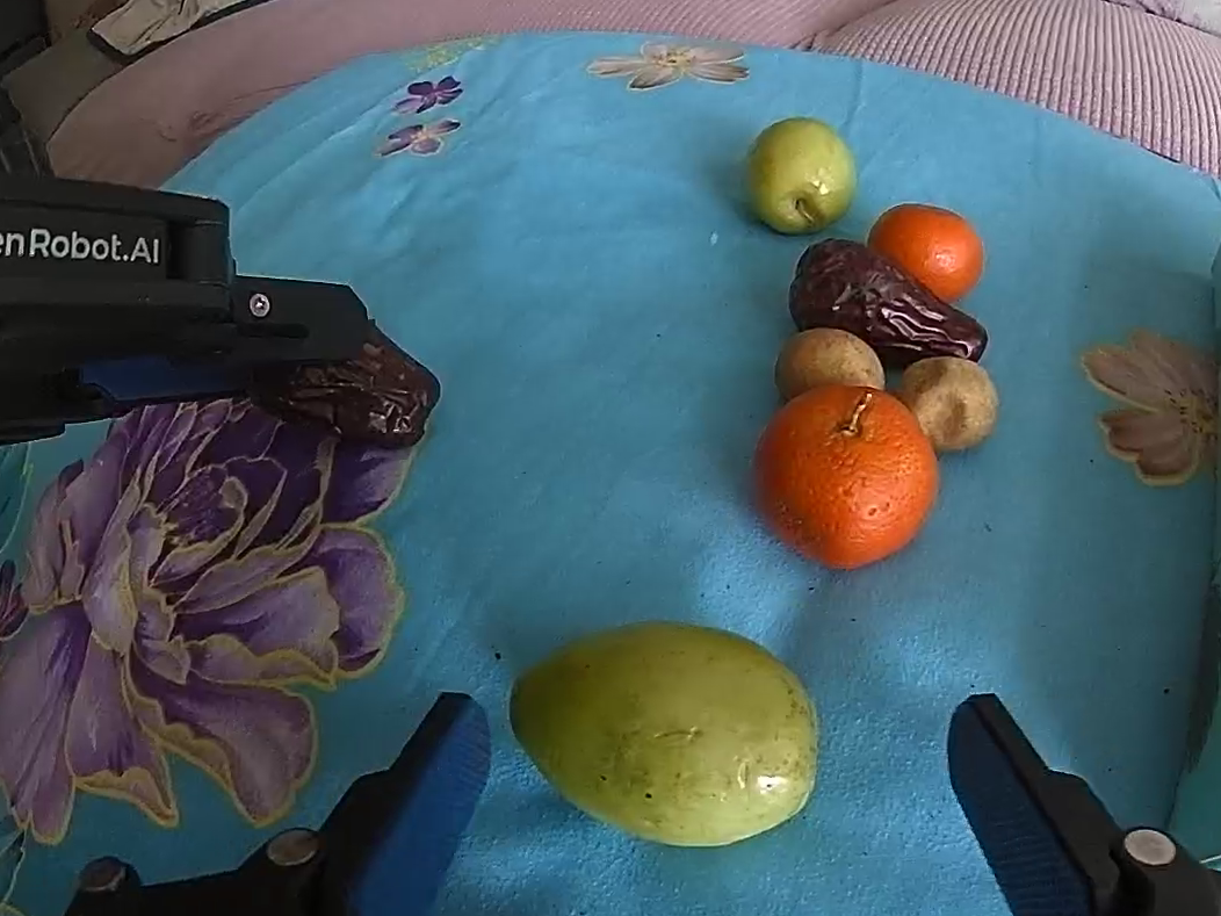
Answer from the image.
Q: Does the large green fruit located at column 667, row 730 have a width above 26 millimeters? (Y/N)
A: Y
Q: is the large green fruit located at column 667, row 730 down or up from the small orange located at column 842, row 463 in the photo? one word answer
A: down
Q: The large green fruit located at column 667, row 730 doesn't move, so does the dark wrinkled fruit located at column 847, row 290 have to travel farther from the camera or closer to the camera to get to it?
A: closer
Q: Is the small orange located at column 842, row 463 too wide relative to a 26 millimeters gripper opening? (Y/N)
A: Y
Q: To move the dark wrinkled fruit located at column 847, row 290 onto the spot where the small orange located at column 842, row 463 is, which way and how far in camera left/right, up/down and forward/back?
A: left 9 millimeters, down 47 millimeters and back 37 millimeters
